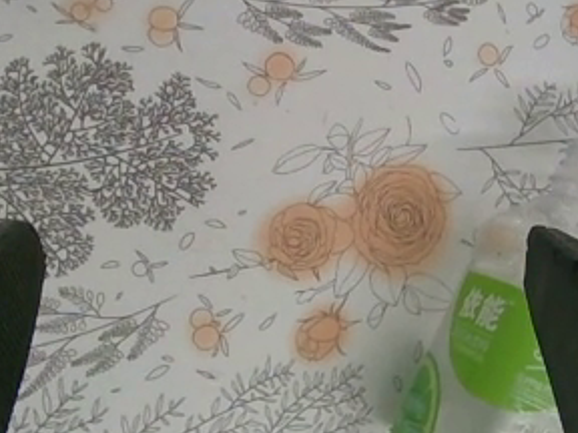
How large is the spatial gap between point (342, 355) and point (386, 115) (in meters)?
0.098

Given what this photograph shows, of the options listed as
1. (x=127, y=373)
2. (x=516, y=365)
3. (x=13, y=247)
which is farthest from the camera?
(x=127, y=373)

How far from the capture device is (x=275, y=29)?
300 mm

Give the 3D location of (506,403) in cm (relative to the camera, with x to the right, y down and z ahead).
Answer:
(7.4, 6.3, 27.6)

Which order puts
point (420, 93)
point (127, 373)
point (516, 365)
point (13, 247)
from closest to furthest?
1. point (13, 247)
2. point (516, 365)
3. point (127, 373)
4. point (420, 93)

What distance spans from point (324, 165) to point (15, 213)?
0.386 feet

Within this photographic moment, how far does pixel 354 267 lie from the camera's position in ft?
1.043

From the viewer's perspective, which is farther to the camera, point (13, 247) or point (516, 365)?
point (516, 365)

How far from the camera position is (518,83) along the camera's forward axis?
0.330 metres

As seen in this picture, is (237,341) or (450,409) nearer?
(450,409)

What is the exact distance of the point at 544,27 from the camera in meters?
0.331

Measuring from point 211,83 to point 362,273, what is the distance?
9.7 centimetres

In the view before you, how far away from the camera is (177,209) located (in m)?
0.297

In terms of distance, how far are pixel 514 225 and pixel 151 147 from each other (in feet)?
0.477

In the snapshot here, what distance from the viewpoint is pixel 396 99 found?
316 mm

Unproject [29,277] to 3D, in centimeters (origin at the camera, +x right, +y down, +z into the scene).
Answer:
(-4.6, 1.1, 14.0)

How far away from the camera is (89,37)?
0.283 meters

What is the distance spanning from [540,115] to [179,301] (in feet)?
0.557

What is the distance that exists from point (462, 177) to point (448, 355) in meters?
0.074

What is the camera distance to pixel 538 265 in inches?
5.44

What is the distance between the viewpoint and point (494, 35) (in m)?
0.325

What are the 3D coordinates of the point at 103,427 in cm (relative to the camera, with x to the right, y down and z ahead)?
(-6.9, 7.8, 29.8)

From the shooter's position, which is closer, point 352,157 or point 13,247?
point 13,247
